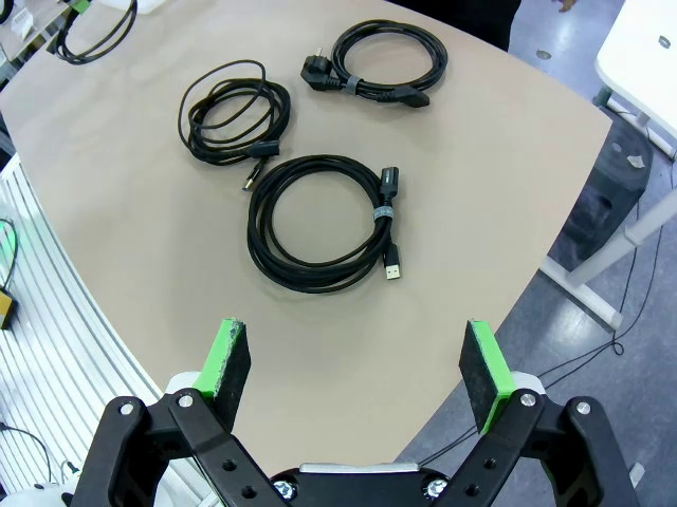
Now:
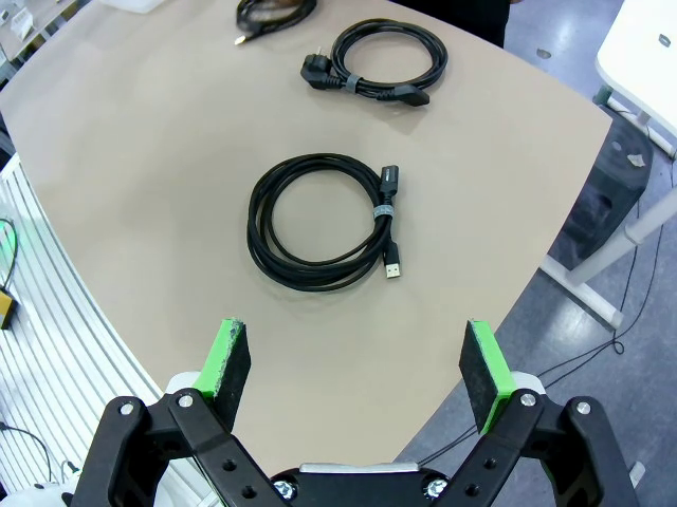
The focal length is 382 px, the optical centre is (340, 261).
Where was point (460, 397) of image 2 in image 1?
[460, 398]
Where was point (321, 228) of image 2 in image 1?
[321, 229]
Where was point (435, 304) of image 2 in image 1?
[435, 305]
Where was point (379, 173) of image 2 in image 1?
[379, 175]
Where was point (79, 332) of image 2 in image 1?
[79, 332]
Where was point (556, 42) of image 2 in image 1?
[556, 43]
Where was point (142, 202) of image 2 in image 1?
[142, 203]
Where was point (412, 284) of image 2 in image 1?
[412, 286]
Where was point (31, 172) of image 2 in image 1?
[31, 172]
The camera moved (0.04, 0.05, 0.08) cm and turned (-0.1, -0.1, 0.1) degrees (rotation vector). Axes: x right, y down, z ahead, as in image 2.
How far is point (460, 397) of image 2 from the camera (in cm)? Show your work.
Match in image 1: (460, 398)
Lens distortion: too large to triangulate
Depth ≈ 111.9 cm
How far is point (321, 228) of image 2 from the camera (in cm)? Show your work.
Match in image 1: (321, 229)
Lens distortion: small
With the camera's turn undone = (321, 229) rotated by (0.1, 0.1, -0.1) degrees = (322, 228)
Disparity in x = 322 − 321 = 1 px, too small to triangulate
Depth ≈ 38.6 cm
